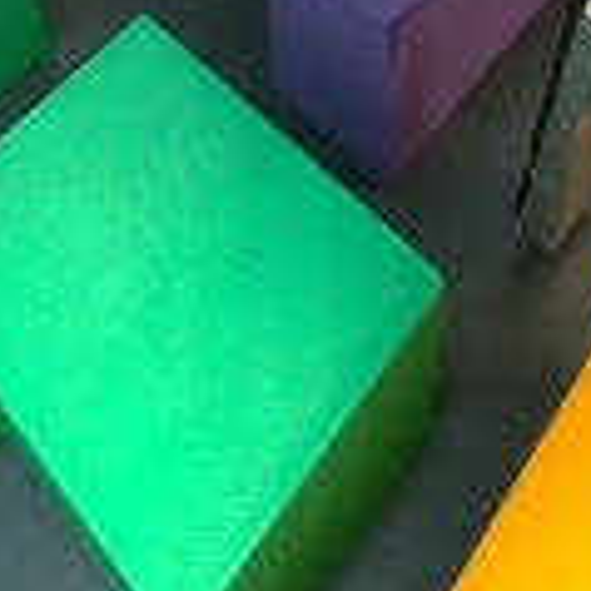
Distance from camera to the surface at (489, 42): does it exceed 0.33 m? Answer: no
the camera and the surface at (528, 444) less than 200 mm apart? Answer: yes
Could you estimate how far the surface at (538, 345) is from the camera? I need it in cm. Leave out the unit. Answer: 12.6
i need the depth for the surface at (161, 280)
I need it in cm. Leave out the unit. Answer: 10.0
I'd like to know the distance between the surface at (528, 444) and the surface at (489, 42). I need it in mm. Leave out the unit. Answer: 61
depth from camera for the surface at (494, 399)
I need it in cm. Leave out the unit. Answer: 12.3
